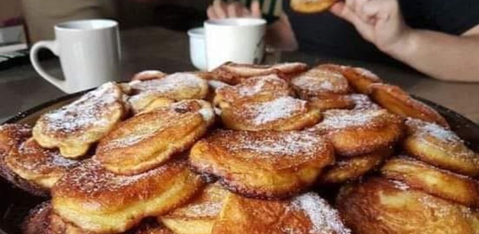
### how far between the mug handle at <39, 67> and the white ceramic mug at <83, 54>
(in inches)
About 2.8 in, straight-line.

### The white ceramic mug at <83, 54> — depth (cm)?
I'd say 119.8 cm.

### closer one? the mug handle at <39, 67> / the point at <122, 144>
The point at <122, 144> is the nearer one.

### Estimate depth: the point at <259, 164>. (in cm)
I'd estimate 74.5 cm.

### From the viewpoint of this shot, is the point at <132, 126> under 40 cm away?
No.

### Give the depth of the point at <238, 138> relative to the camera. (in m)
Its depth is about 0.781 m.

